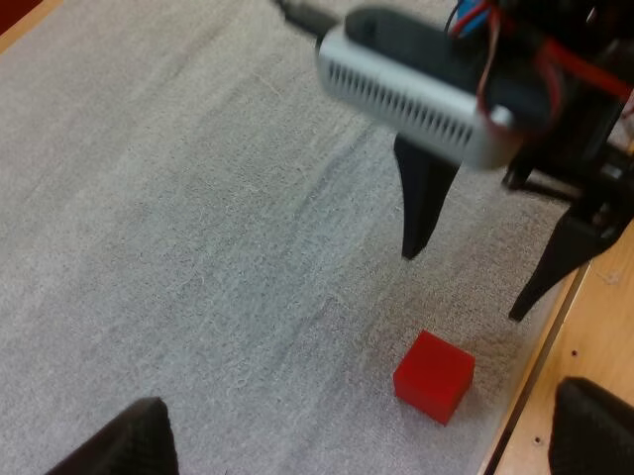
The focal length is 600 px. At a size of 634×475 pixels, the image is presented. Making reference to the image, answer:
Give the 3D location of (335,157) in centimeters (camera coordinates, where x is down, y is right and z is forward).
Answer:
(-8.2, 0.5, 54.7)

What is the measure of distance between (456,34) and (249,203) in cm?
34.3

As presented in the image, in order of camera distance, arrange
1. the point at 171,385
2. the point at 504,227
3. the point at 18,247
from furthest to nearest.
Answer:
the point at 18,247 > the point at 504,227 > the point at 171,385

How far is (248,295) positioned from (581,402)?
405 millimetres

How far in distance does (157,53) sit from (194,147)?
15.7cm

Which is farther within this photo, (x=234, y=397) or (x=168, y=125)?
(x=168, y=125)

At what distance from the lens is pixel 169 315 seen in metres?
0.478

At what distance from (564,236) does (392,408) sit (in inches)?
7.97

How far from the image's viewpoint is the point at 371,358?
1.430 feet

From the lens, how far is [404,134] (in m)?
0.220

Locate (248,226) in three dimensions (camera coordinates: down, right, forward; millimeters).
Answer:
(-19, -70, 518)

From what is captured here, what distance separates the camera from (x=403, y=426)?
16.01 inches

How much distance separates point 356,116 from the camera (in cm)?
57.3

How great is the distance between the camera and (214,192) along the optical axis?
0.543 m

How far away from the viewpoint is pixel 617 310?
432 millimetres

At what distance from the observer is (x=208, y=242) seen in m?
0.513

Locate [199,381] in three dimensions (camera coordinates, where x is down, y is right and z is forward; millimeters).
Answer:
(98, -95, 444)

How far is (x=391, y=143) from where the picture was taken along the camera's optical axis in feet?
1.795

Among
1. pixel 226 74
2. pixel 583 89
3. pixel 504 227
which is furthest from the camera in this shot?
pixel 226 74

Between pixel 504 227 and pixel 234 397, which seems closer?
pixel 234 397

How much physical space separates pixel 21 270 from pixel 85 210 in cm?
7.5

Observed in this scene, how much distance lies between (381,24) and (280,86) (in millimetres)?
408

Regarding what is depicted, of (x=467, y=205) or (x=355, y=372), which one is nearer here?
(x=355, y=372)
